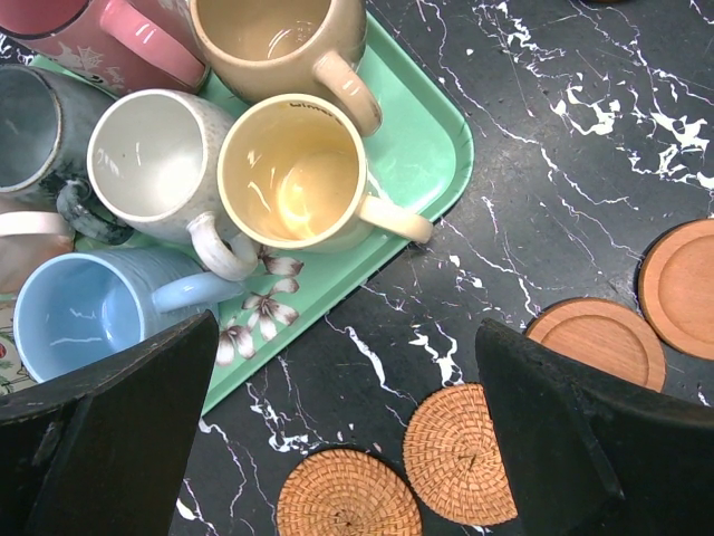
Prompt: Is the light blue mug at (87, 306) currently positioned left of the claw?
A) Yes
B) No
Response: A)

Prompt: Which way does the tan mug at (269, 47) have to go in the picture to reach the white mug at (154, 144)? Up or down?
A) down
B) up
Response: A)

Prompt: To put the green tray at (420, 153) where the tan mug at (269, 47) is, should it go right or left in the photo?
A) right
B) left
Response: B)

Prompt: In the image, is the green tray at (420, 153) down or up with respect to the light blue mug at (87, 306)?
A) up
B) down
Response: A)

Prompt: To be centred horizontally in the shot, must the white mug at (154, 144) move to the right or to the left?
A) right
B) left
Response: A)

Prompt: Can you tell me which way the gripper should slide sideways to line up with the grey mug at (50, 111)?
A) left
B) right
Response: A)

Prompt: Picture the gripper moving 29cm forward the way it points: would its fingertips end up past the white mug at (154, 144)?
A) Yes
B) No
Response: A)

